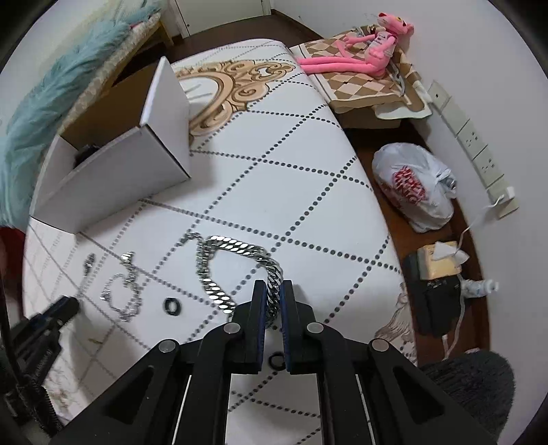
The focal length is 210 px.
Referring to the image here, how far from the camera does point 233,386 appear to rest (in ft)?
0.375

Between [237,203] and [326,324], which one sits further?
[237,203]

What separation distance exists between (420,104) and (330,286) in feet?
2.190

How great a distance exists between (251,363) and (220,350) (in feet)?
0.037

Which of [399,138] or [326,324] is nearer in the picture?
[326,324]

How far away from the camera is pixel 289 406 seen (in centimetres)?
10.6

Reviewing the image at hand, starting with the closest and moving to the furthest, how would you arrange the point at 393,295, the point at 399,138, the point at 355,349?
the point at 355,349 → the point at 393,295 → the point at 399,138

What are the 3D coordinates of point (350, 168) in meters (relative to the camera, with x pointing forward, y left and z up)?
(0.150, -0.060, 0.050)

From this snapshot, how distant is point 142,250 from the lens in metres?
0.151

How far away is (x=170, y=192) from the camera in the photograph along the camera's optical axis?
6.43 inches

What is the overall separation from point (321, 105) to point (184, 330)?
22.6 centimetres

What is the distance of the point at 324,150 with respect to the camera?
0.157m

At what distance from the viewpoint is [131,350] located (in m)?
0.127

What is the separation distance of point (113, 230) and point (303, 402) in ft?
0.706

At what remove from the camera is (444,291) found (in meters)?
0.450

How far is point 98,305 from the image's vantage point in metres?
0.141

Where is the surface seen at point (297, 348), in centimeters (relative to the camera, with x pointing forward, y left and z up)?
(6.6, -0.9, -4.1)

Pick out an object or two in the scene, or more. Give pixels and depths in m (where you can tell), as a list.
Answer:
- tissue box [442,262]: 0.431 m
- pink plush toy [376,59]
- white plastic bag [416,187]: 0.412 m
- thick silver curb chain [233,246]
- power strip [480,151]
